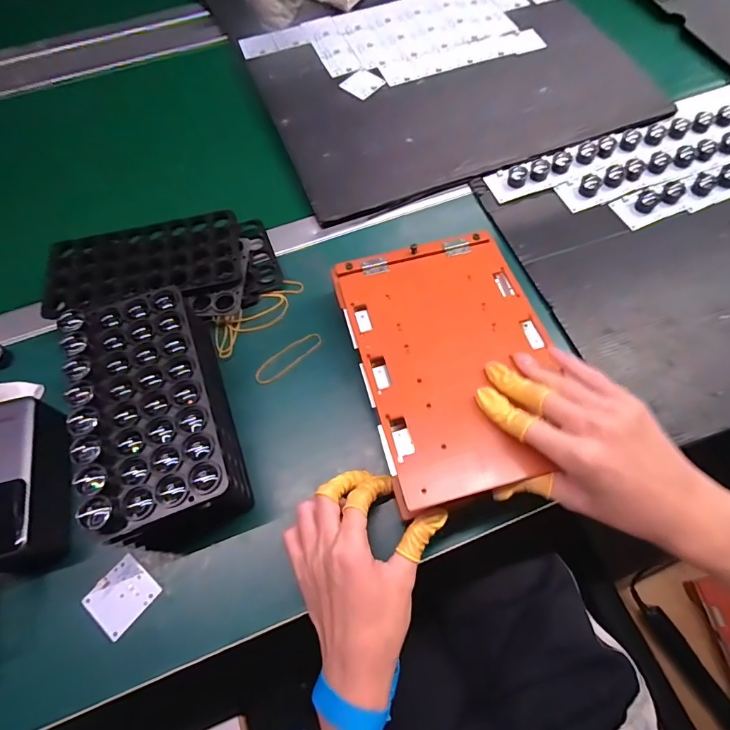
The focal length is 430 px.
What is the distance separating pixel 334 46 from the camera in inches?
23.94

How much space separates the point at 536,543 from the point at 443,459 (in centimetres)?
23.5

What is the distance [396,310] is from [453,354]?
2.71 inches

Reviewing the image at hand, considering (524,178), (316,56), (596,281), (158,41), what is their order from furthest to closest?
(158,41) > (316,56) > (524,178) > (596,281)

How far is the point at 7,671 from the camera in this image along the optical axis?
1.032ft

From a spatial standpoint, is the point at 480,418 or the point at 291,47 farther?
the point at 291,47

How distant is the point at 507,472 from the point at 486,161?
38.6cm

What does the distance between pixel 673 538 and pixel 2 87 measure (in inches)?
37.83

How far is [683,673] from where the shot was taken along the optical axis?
685 mm

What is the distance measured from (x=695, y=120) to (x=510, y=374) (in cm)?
45.2

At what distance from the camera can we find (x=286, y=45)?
0.611 meters

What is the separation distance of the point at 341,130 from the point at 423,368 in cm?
35.6

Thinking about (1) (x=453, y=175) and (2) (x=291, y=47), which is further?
(2) (x=291, y=47)

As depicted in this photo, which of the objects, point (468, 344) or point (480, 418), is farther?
point (468, 344)

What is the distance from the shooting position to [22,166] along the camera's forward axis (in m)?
0.712

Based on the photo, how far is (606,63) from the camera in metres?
0.584

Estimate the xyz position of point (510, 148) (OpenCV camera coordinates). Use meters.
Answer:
(0.176, -0.258, 0.524)

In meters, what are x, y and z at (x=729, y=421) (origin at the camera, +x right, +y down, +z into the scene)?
(0.323, 0.051, 0.370)

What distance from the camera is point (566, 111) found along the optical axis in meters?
0.550

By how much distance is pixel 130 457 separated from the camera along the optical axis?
32.2 centimetres

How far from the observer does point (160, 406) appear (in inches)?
13.21

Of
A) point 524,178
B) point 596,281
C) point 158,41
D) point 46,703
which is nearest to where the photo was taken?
point 46,703

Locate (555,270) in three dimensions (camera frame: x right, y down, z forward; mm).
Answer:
(199, -97, 448)
